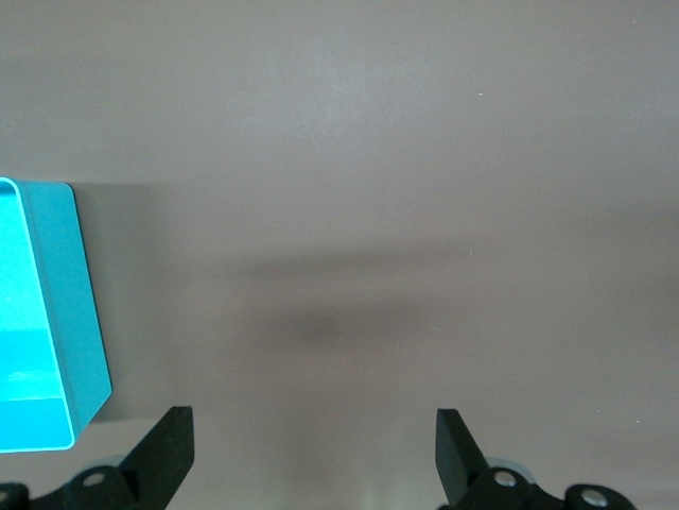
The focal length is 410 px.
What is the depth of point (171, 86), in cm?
49.0
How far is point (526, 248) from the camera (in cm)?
54.0
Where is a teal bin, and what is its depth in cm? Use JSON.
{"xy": [50, 393], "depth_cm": 57.7}
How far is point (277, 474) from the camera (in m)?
0.627
